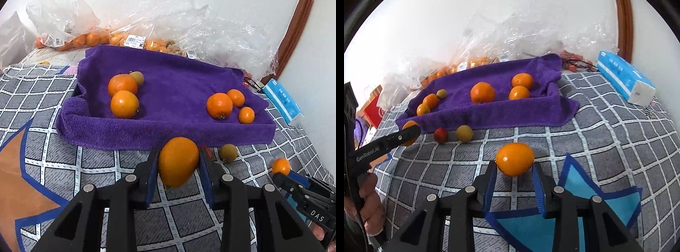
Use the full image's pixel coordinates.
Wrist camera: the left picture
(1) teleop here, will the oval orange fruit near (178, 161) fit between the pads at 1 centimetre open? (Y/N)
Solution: N.
